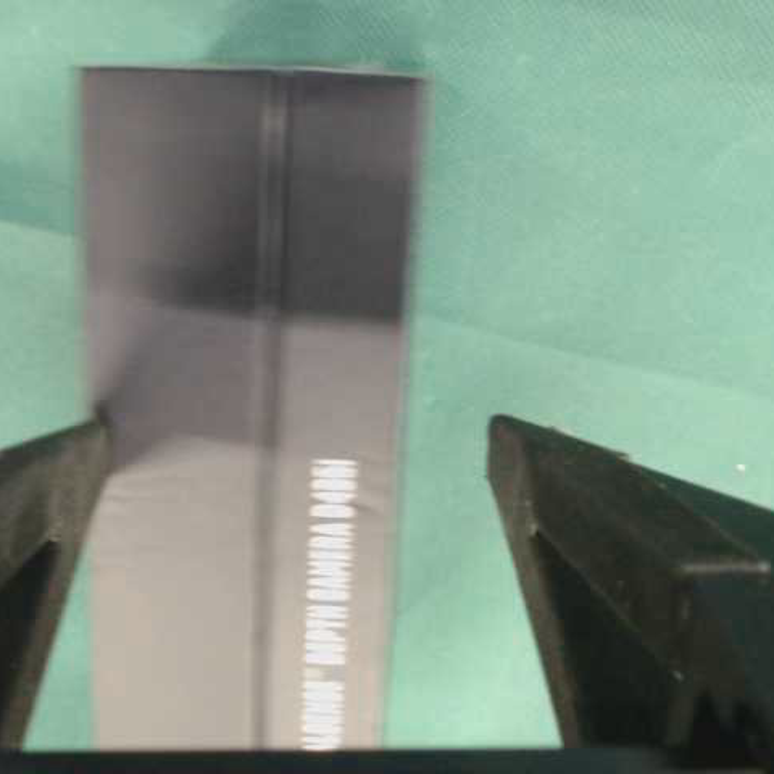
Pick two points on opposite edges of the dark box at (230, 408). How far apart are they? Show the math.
True size ≈ 4.9 cm
Edges: (100, 408), (402, 408)
Size in the image = 402 − 100 = 302 px
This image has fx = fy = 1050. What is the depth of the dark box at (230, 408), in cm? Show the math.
Depth = focal length × true size / size in the image = 1050 × 4.9 / 302 = 17.0 cm
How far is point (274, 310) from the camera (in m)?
0.164
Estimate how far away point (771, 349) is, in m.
0.243
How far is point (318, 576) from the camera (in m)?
0.177
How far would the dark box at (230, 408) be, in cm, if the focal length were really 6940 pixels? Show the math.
Depth = focal length × true size / size in the image = 6940 × 4.9 / 302 = 112.6 cm
